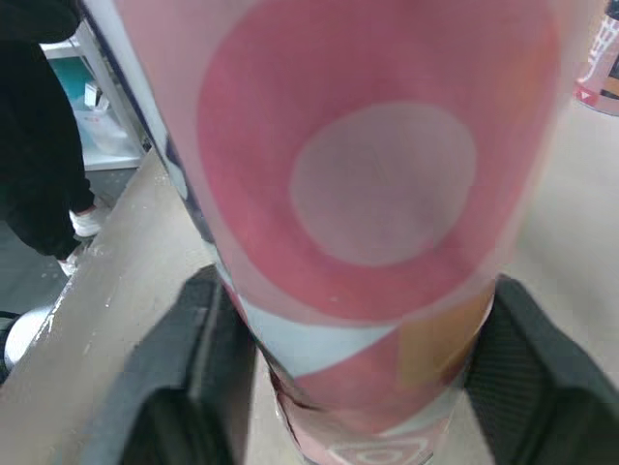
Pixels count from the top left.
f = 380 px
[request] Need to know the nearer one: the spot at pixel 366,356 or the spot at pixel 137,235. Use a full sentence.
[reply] The spot at pixel 366,356 and the spot at pixel 137,235 differ in depth, and the closer of them is the spot at pixel 366,356.
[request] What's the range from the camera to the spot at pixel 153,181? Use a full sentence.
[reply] The estimated depth of the spot at pixel 153,181 from the camera is 9.7 inches.
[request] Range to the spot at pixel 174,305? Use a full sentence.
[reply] The spot at pixel 174,305 lies at roughly 2.6 inches from the camera.
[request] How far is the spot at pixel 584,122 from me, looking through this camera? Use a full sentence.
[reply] As far as I can tell, the spot at pixel 584,122 is 9.6 inches from the camera.
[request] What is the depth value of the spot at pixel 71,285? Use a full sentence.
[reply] The z-distance from the camera to the spot at pixel 71,285 is 7.6 inches.
